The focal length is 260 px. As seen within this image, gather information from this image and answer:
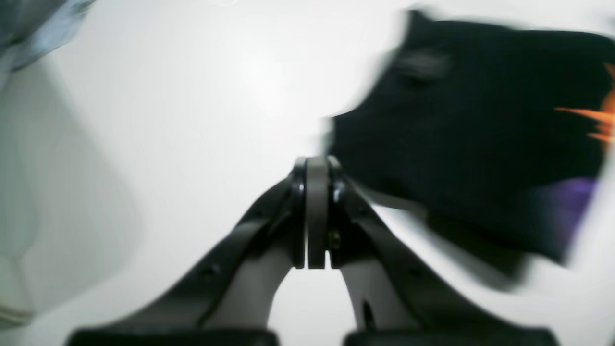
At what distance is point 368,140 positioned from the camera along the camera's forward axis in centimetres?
26.0

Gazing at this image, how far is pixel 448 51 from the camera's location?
0.271 meters

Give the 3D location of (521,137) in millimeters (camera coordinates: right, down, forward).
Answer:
(173, -32, 215)

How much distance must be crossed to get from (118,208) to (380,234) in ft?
1.175

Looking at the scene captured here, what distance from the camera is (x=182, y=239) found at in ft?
0.918

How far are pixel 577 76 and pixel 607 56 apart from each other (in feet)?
0.105

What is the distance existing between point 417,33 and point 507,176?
7.41 inches

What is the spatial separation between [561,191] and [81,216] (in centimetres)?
49.4

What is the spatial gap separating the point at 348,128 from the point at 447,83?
10.5 cm

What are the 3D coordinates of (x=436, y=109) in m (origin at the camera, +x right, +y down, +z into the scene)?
(0.118, -0.063, 0.247)

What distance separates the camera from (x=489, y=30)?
0.266 m

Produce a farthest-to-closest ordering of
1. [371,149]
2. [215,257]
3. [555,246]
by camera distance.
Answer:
[371,149] > [555,246] > [215,257]

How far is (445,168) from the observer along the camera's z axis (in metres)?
0.225

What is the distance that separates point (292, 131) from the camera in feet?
0.974

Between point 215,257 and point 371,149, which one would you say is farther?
point 371,149

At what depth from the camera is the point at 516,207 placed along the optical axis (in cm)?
19.6

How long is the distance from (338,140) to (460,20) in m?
0.191

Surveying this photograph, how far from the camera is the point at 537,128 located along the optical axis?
214 millimetres

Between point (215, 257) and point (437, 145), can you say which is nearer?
point (215, 257)

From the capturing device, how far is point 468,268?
8.07 inches

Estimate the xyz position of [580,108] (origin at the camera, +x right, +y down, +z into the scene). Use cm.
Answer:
(21.9, -5.5, 21.0)

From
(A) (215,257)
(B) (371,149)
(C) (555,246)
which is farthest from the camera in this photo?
(B) (371,149)
